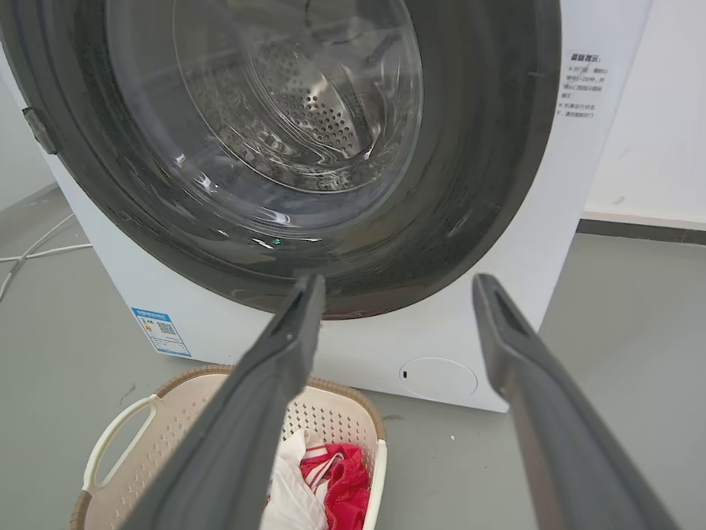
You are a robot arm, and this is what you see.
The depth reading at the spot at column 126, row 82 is 39.2 cm.
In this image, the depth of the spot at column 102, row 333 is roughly 81.8 cm.
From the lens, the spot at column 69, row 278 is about 98.1 cm away.
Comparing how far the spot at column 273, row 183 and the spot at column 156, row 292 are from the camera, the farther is the spot at column 156, row 292.
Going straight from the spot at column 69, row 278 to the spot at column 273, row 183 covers 81.0 cm.
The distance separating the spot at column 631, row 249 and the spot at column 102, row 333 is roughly 124.2 cm.
